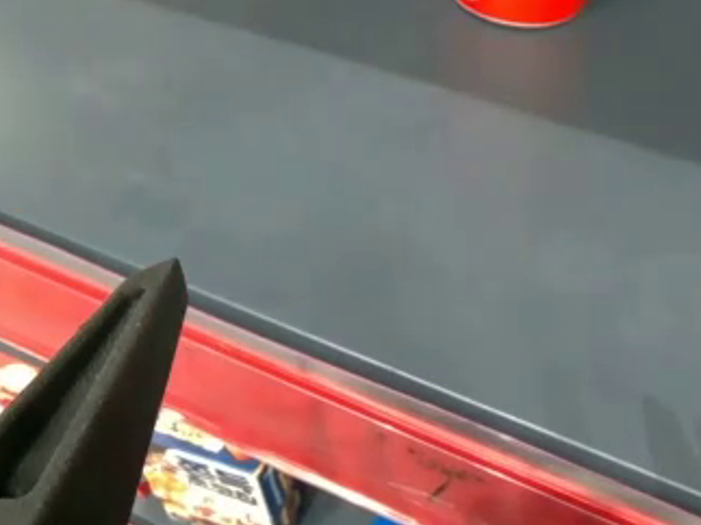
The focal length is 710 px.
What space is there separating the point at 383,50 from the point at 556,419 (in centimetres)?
16.4

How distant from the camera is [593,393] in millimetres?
179

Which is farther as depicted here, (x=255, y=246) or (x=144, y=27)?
(x=144, y=27)

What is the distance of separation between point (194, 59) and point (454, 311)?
5.88 inches

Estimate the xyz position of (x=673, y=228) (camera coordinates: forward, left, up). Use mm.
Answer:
(215, -101, 11)

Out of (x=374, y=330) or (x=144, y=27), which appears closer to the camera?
(x=374, y=330)

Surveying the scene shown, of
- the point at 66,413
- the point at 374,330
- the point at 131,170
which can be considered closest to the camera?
the point at 66,413

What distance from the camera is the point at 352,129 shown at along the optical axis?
0.250 meters

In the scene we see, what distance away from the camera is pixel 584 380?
0.594 ft

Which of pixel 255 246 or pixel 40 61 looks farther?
pixel 40 61

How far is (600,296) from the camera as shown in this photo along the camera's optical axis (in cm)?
19.9

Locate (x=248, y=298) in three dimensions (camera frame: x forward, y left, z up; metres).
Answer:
(0.205, 0.028, -0.010)

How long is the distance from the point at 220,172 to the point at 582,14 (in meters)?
0.165

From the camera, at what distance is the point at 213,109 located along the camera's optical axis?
259 mm

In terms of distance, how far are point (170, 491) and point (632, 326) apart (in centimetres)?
39.9

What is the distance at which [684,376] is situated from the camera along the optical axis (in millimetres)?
180

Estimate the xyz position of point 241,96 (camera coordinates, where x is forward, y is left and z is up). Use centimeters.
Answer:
(26.3, 3.8, 5.9)

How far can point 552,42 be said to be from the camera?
0.279 meters

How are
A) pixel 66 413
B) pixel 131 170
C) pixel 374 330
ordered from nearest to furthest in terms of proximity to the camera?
pixel 66 413, pixel 374 330, pixel 131 170

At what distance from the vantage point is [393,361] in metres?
0.189

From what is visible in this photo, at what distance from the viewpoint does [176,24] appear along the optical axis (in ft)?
0.963

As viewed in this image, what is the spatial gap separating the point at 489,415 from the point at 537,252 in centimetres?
5.7

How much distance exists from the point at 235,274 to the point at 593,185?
0.387 feet
